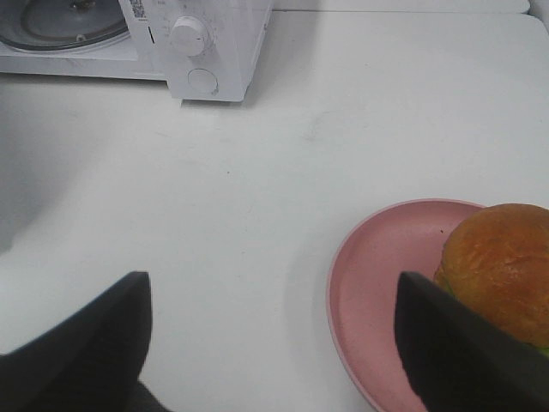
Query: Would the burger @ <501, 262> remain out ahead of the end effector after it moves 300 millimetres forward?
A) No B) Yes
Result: A
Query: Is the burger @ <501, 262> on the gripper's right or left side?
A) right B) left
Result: A
